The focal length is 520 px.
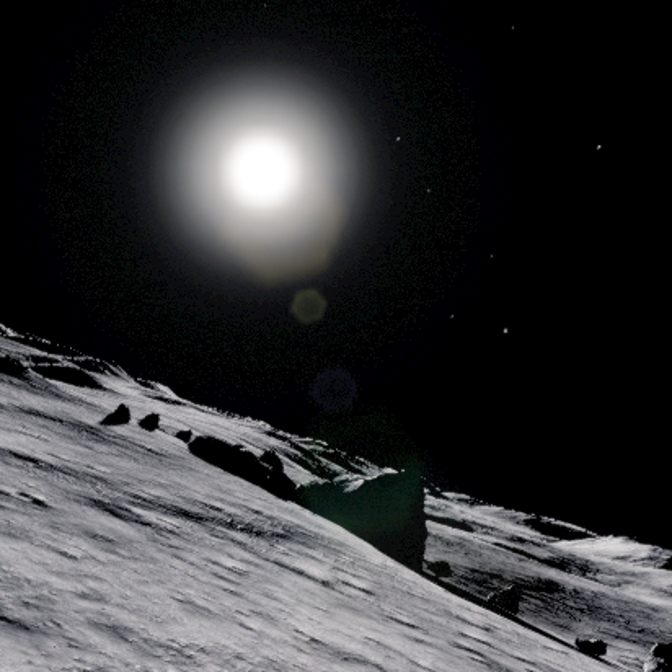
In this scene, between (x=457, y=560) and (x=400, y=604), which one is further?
(x=457, y=560)

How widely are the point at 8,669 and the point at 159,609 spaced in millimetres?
3831

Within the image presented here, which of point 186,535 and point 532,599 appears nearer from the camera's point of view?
point 186,535

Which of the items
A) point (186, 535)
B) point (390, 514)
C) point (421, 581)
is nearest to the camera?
point (186, 535)

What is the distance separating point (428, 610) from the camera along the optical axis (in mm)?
18066

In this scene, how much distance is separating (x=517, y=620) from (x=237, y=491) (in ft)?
52.2

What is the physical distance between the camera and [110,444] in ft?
98.8

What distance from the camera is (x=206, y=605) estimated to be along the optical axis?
11.1 m

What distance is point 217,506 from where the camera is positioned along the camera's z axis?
23.4 m

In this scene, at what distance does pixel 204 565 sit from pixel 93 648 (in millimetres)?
6508

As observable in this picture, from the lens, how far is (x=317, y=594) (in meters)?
15.2

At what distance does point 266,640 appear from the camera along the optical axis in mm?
10511

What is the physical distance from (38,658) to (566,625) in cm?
6393

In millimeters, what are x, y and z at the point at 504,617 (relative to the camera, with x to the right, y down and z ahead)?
(7711, 13041, 24055)

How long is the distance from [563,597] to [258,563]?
65723 mm

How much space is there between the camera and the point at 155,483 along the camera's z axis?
23.5 metres

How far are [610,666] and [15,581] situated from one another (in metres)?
21.7

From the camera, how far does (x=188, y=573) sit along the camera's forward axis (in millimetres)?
12878

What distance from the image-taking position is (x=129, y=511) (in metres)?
16.9

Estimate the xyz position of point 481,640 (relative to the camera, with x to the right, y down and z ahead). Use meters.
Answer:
(4.64, 9.82, 16.72)

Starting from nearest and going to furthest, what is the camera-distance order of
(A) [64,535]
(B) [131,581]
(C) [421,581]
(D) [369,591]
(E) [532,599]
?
(B) [131,581]
(A) [64,535]
(D) [369,591]
(C) [421,581]
(E) [532,599]

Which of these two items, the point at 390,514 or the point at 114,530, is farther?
the point at 390,514

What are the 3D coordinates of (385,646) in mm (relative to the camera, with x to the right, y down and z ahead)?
(1206, 7747, 12841)
